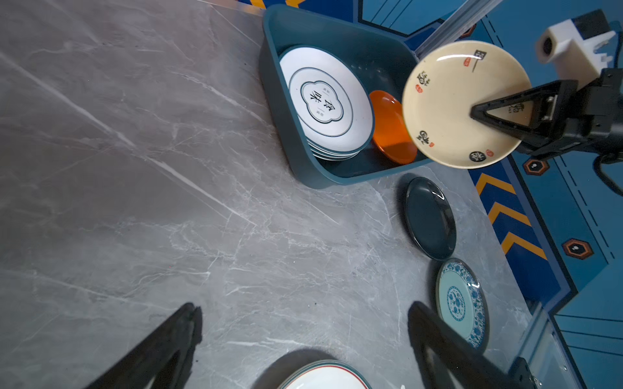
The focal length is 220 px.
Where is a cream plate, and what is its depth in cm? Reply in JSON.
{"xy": [448, 100], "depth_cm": 29.2}
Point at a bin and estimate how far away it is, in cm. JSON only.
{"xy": [354, 44], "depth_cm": 40.6}
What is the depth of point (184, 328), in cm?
7.9
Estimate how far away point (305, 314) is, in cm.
26.4
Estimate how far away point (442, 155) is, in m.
0.28
